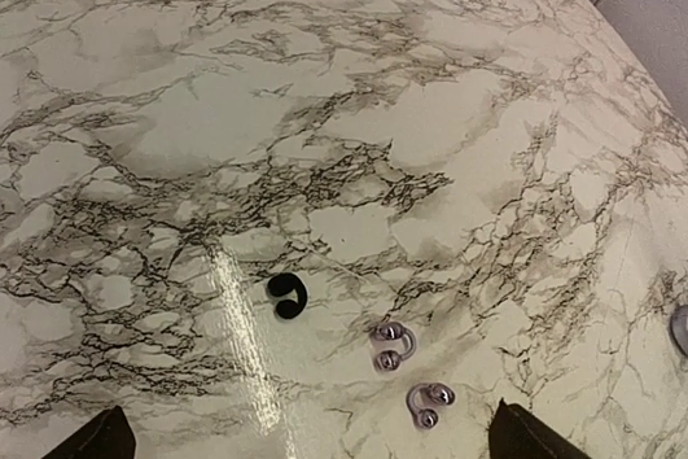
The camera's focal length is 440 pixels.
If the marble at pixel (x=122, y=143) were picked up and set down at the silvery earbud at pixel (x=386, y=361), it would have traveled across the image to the right.
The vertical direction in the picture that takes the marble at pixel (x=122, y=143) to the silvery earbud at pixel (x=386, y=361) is down.
